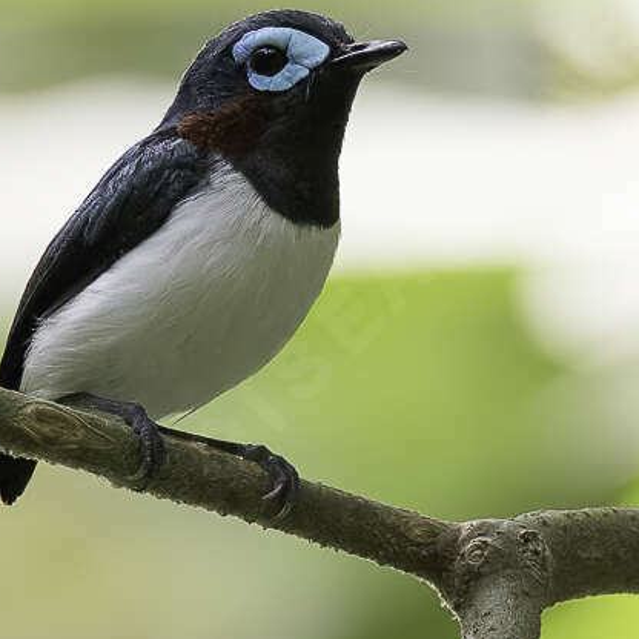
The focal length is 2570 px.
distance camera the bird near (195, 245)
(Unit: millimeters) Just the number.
339
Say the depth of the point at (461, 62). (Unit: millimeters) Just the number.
467
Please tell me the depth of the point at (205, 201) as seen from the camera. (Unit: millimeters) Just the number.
345
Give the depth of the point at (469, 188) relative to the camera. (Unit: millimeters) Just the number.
424
